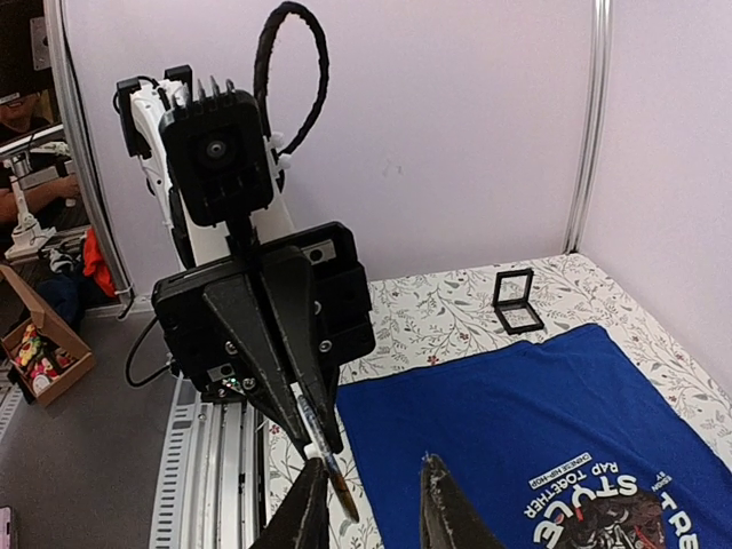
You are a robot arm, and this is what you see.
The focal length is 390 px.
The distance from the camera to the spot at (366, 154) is 27.2 in.
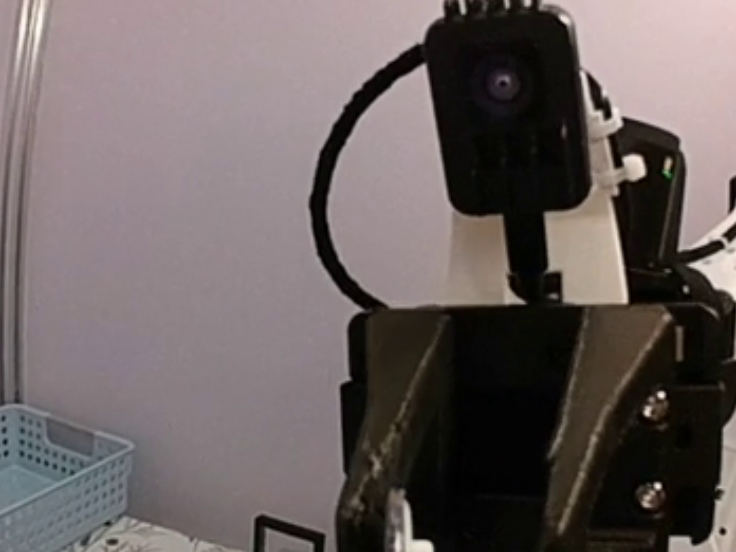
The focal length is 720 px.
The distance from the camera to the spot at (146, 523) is 29.6 in.
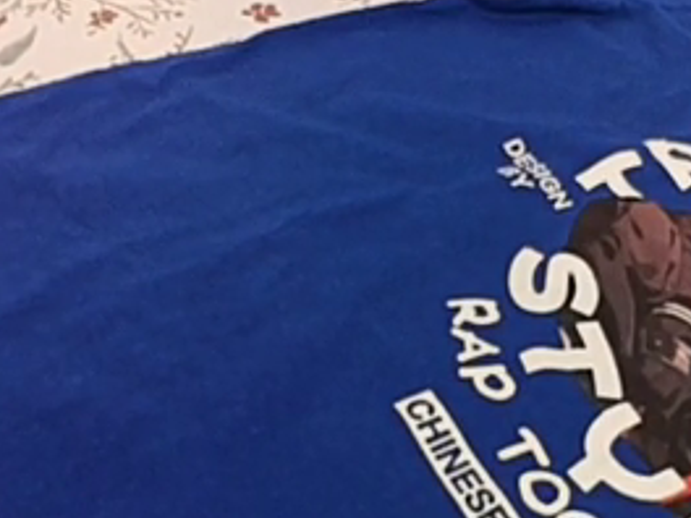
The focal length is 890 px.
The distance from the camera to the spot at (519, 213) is 11.7 in.
